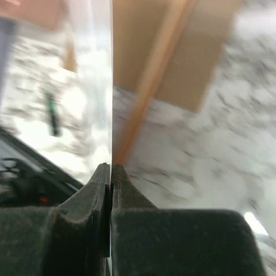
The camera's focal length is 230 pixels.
Which lies at the greater depth: the surface at column 78, row 173 or the surface at column 150, row 184? Tell me briefly.
Answer: The surface at column 78, row 173.
I'm wondering how far the surface at column 117, row 198 is from the surface at column 78, row 173. (in meters) Tell me briefly.
Answer: Around 0.393 metres, point to point.
Compare the depth of the surface at column 25, row 100 and the surface at column 153, row 105; which is closer to the camera? Answer in a sentence.
Answer: It's the surface at column 153, row 105.
Which is nearer to the camera, would you say: the surface at column 117, row 198 or the surface at column 265, row 238? Tell me briefly.
Answer: Going with the surface at column 117, row 198.
